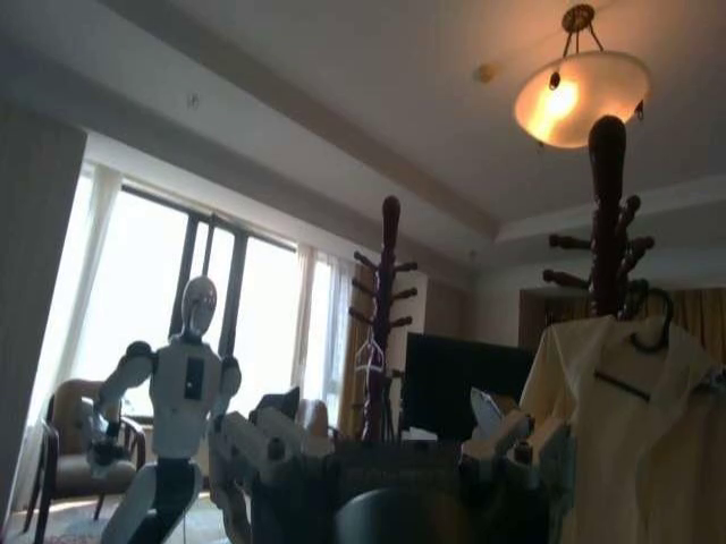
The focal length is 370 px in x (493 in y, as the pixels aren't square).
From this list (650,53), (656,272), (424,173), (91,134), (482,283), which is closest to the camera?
(650,53)

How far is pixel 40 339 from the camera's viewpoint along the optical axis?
2.579m

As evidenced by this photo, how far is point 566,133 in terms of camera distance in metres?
1.838

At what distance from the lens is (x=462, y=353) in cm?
453.0

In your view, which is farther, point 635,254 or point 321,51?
point 321,51

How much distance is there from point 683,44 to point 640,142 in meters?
0.863

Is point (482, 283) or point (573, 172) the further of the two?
point (482, 283)

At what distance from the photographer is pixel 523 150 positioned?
3.026m

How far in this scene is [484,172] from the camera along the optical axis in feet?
11.150

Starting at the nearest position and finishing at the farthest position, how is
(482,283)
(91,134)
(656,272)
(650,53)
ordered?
(650,53)
(91,134)
(656,272)
(482,283)

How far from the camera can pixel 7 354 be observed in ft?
8.111

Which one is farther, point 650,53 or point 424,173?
point 424,173

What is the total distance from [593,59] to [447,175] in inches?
78.43

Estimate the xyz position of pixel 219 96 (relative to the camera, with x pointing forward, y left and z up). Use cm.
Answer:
(262.8, 106.5, 96.4)

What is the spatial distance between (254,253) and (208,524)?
2512 mm

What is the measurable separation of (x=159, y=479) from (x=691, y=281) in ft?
16.927

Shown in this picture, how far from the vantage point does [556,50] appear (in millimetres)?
2120

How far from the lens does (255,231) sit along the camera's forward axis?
4875mm

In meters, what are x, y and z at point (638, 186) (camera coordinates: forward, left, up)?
(3.296, -2.429, 0.608)

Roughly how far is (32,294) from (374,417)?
103.74 inches

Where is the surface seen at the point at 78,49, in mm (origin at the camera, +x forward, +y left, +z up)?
(2387, 1887, 1111)

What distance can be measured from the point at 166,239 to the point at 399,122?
9.718 feet

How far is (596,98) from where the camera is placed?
5.507 ft
